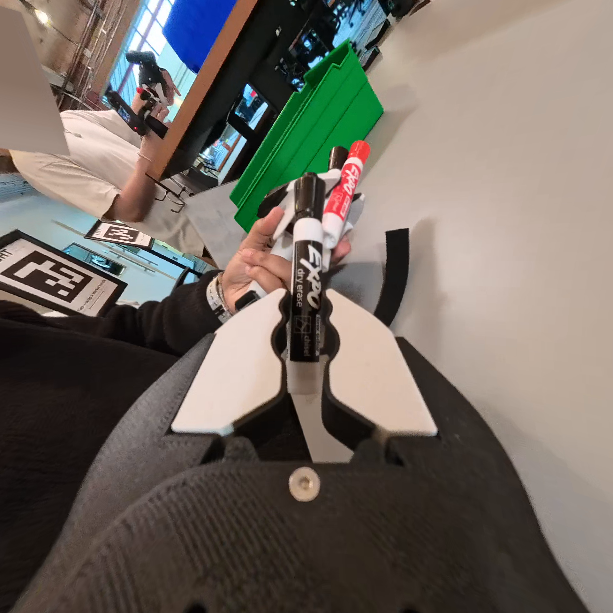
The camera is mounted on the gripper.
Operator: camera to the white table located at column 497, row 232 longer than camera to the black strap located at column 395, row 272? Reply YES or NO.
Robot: NO
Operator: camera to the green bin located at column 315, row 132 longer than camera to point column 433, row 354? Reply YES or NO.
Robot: YES
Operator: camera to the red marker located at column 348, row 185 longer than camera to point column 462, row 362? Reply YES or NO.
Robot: YES
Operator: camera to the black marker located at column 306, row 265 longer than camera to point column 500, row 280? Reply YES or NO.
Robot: NO
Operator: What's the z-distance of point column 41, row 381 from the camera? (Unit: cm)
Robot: 23.6 cm
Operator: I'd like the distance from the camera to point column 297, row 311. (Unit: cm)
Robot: 13.1 cm
